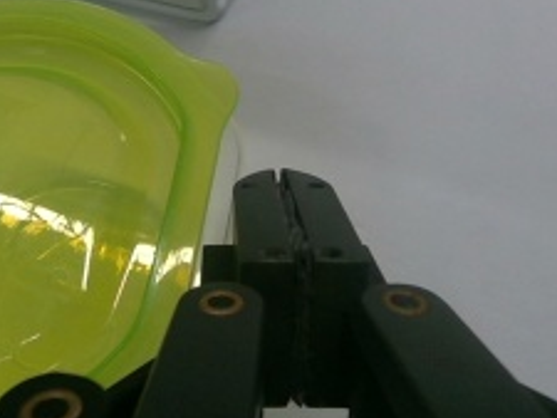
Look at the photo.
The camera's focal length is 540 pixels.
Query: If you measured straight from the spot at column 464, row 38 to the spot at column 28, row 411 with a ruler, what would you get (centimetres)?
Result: approx 18.6 centimetres
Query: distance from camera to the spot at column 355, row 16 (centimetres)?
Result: Depth: 20.0 centimetres.
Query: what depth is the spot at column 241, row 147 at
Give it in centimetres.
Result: It's 17.6 centimetres away.
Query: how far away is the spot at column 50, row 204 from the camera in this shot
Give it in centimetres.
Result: The spot at column 50, row 204 sits about 16.0 centimetres away.
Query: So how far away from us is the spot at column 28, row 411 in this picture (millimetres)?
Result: Roughly 54 millimetres from the viewpoint.
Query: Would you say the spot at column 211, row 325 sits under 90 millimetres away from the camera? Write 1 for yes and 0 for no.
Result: 1
